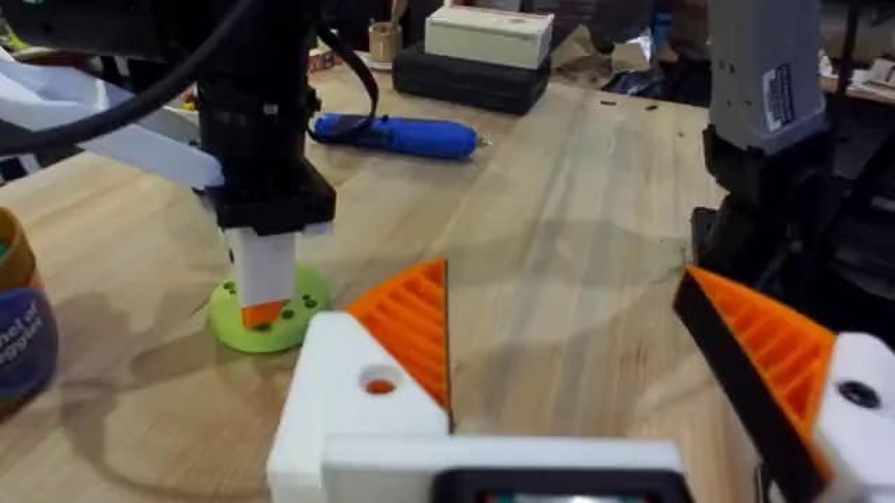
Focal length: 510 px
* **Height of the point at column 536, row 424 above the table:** 0.0 in
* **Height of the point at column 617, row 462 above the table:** 8.3 in
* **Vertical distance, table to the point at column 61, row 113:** 7.7 in
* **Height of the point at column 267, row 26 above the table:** 9.0 in
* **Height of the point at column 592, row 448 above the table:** 8.3 in
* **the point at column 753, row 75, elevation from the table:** 7.4 in
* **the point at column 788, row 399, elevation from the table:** 6.7 in
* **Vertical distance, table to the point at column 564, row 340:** 0.0 in
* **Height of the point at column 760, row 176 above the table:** 4.6 in
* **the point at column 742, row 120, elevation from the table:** 6.0 in
